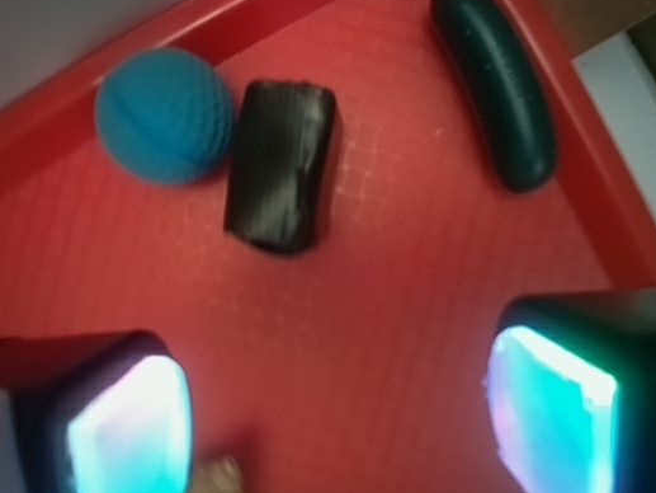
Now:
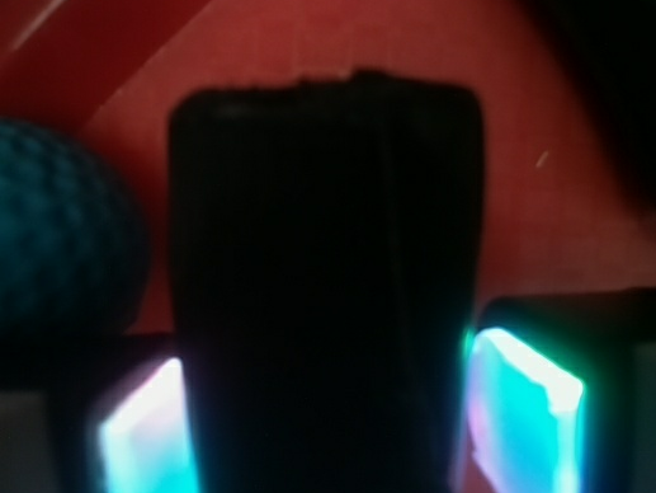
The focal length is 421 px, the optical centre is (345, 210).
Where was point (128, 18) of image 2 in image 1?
[247, 24]
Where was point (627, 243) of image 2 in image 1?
[480, 187]
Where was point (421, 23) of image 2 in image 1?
[387, 55]
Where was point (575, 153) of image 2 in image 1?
[456, 133]
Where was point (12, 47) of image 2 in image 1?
[195, 24]
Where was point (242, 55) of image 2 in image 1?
[296, 53]
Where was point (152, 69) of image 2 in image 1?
[250, 51]
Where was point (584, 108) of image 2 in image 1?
[464, 111]
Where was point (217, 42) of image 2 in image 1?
[285, 45]
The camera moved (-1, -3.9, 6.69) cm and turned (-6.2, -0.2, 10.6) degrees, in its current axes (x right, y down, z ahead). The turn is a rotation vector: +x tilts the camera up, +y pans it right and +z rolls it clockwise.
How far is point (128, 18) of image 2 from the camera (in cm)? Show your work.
In image 1: (247, 24)
Lens distortion: too large to triangulate
Estimated depth ≈ 6.4 cm
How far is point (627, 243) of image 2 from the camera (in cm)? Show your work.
In image 1: (480, 187)
Lens distortion: too large to triangulate
Estimated depth ≈ 7.9 cm
